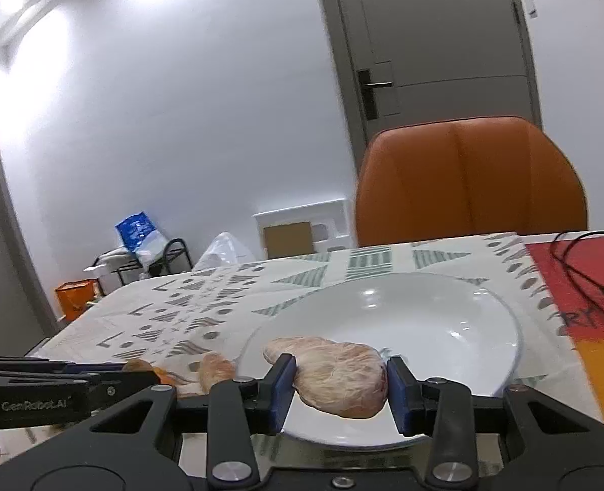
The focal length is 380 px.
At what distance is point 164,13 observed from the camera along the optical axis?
1.63 m

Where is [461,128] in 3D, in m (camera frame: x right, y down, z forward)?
(0.334, -0.257, 0.727)

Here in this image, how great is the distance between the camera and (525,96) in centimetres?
136.9

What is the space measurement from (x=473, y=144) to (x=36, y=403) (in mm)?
797

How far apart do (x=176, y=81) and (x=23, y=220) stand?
1.62 metres

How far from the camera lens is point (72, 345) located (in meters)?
0.46

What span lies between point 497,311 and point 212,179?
1.80 metres

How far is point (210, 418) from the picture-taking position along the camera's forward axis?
2.89 inches

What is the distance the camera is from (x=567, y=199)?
1.948ft

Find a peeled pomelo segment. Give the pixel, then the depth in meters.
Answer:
(338, 376), 0.120 meters

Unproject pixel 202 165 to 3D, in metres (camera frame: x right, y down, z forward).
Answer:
(-0.518, -0.419, 1.883)

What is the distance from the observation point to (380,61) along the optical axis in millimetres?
1501

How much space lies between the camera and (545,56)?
1.16 meters

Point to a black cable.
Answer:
(599, 288)

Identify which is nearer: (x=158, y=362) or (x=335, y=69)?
(x=158, y=362)

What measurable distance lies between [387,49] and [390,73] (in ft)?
0.39

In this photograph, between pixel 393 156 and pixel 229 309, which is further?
pixel 393 156

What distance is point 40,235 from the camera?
2368mm
